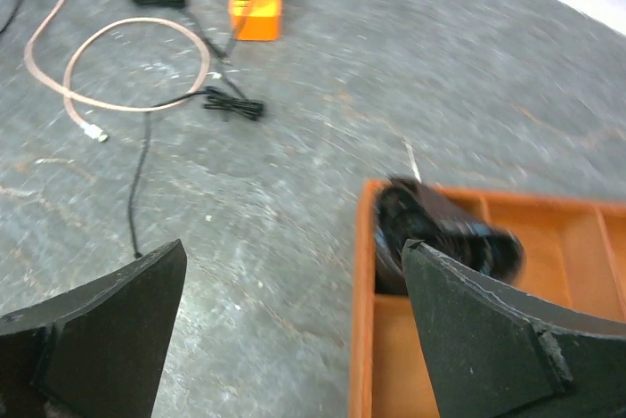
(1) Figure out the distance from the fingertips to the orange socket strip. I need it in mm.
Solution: 322
